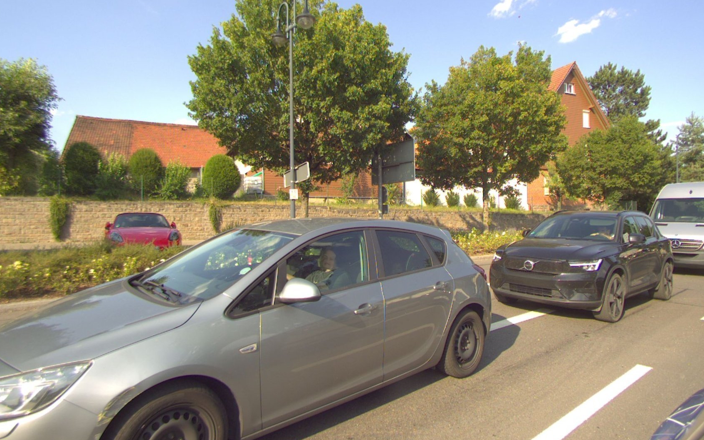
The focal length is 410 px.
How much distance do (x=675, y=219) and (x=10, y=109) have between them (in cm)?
2576

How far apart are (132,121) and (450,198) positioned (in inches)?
1259

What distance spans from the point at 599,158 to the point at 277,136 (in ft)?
62.0

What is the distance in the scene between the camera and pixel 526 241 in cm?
666

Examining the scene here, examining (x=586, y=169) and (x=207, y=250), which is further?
(x=586, y=169)

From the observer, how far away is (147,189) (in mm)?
21206

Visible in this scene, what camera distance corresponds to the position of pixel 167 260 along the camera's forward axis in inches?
141

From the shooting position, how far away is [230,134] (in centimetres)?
1322

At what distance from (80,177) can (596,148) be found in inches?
1072

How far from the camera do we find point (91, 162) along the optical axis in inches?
790

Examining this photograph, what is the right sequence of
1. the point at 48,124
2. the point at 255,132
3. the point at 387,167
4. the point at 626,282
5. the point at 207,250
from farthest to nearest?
the point at 48,124 → the point at 387,167 → the point at 255,132 → the point at 626,282 → the point at 207,250

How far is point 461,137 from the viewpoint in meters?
16.7

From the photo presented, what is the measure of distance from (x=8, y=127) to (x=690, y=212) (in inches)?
955

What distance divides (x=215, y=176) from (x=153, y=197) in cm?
331

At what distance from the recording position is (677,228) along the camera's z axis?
11258mm

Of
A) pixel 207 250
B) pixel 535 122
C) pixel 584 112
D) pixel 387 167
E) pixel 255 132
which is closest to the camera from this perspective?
pixel 207 250

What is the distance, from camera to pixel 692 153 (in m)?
41.6

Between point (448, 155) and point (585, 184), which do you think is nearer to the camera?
point (448, 155)

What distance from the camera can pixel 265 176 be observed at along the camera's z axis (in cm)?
2579

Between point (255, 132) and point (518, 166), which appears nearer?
point (255, 132)

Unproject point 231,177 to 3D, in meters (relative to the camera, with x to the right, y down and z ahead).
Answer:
(-6.59, -2.24, 22.53)

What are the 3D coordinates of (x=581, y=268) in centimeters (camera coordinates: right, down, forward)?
(324, 65, 587)

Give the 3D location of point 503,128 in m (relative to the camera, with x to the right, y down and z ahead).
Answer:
(6.57, -3.82, 17.91)
